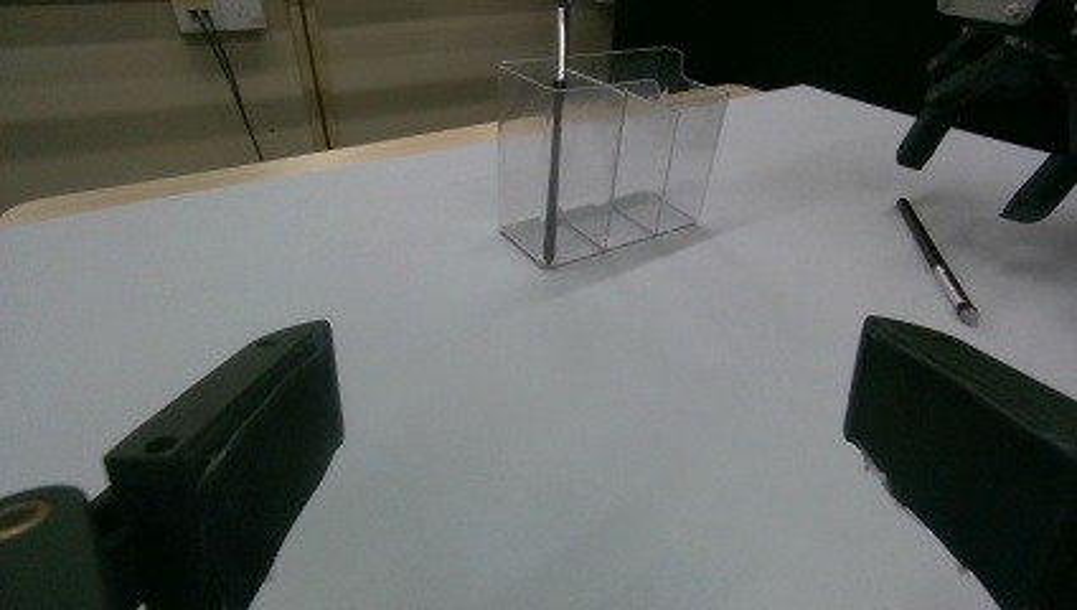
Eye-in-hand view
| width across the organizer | 13.1 centimeters |
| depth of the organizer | 29.9 centimeters |
